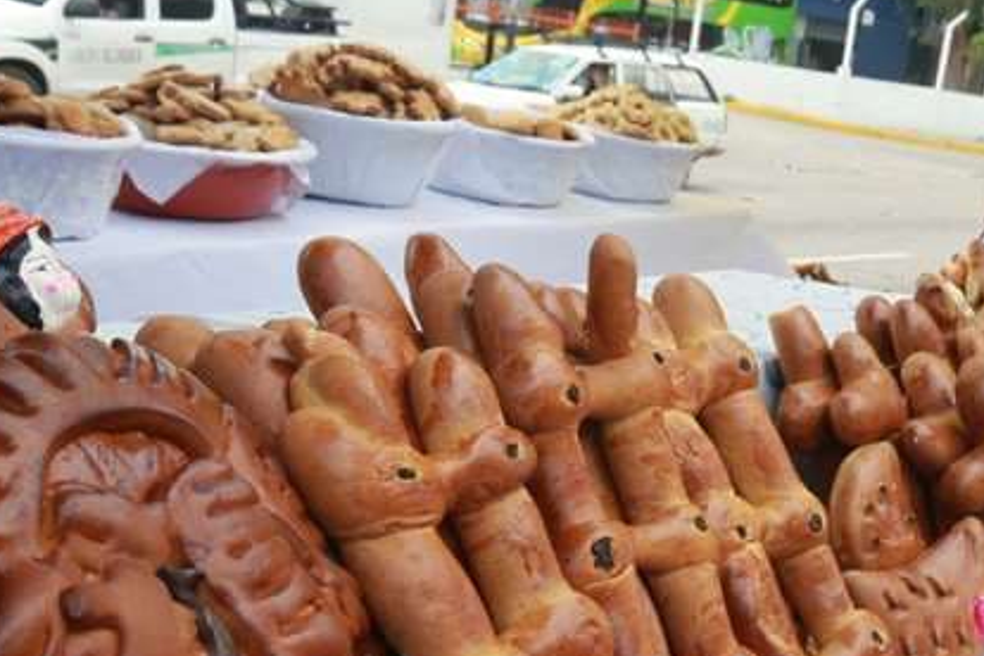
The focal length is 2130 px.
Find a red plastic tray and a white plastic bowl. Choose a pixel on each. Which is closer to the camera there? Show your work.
Red plastic tray: pixel (219, 193), depth: about 343.9 cm
White plastic bowl: pixel (20, 172), depth: about 301.0 cm
Compare the depths: 301.0 < 343.9
Answer: white plastic bowl
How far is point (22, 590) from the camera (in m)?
1.685
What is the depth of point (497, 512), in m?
1.965
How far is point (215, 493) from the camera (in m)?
1.806
